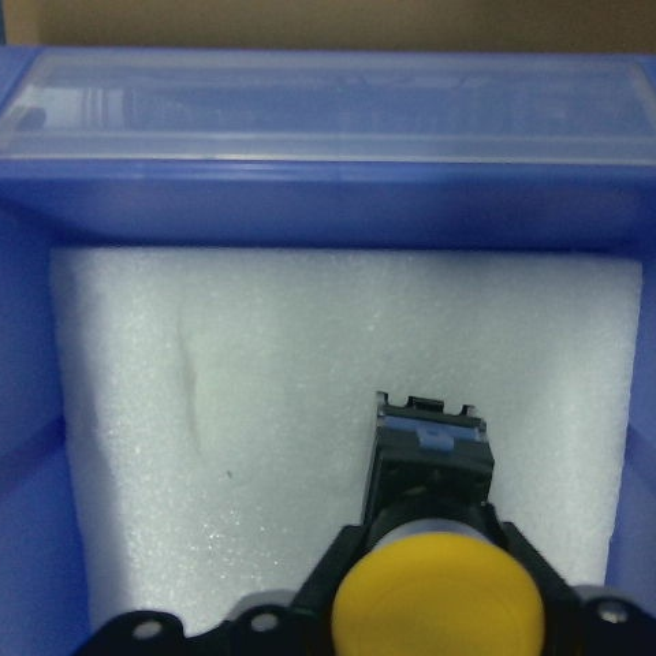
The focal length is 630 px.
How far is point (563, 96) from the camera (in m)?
0.148
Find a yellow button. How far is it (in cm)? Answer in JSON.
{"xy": [431, 593], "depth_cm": 11.5}
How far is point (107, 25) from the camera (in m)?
0.192
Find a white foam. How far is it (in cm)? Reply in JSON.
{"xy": [224, 369], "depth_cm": 18.8}
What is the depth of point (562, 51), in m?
0.197
